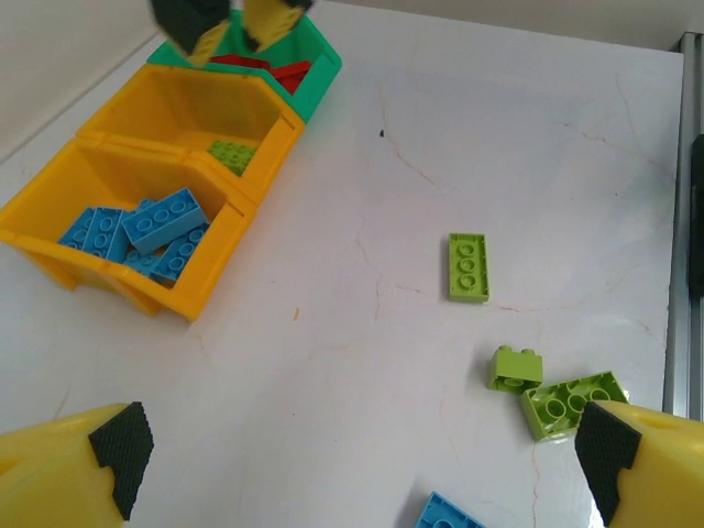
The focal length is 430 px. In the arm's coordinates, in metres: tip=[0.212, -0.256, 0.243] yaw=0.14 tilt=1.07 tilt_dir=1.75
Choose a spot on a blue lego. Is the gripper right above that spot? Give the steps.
Blue lego: pixel (451, 513)
Going straight down, the gripper lands at: (386, 522)
Gap right in the image ≈ 0.041 m
Gap up in the image ≈ 0.002 m
Image right, in the arm's axes = (cos(yaw), sin(yaw)) = (cos(0.14), sin(0.14)) = (0.990, 0.140)
Image up, in the arm's axes = (-sin(yaw), cos(yaw)) = (-0.140, 0.990)
Move = gap right × image right + gap up × image up = 0.041 × (0.990, 0.140) + 0.002 × (-0.140, 0.990) = (0.040, 0.008) m
Target = tip + move = (0.212, -0.256) + (0.040, 0.008) = (0.252, -0.248) m
Distance to move = √(0.040² + 0.008²) = 0.041 m
Lined up (within 0.02 m)? 0.041 ≥ 0.02, so no
